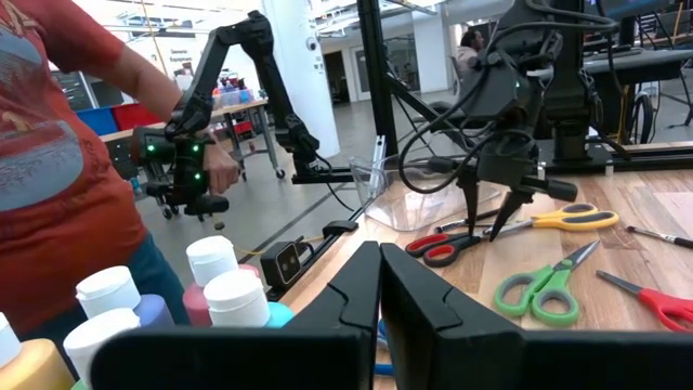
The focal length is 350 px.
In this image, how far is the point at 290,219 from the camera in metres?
2.692

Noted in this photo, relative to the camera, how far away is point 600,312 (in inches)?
13.00

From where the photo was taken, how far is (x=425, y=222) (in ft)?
1.886

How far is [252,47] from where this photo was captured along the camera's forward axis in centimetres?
72.0

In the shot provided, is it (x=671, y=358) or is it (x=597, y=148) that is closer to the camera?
(x=671, y=358)

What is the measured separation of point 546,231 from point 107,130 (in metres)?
2.615

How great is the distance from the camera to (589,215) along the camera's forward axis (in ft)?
1.624

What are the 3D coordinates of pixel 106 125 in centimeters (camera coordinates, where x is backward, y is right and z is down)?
(-228.3, -156.7, -47.0)

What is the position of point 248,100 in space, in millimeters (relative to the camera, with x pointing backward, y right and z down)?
(-3560, -991, -978)

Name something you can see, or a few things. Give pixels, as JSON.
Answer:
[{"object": "red shirt", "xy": [54, 163]}]

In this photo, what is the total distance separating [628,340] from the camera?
0.035 meters

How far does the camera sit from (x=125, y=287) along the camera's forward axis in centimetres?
20.1

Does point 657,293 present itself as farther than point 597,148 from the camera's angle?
No

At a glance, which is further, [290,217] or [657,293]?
[290,217]

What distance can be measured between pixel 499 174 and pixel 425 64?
5041mm

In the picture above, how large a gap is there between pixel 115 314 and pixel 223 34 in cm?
60.8

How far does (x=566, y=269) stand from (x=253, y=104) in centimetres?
342.6

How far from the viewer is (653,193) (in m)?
0.537
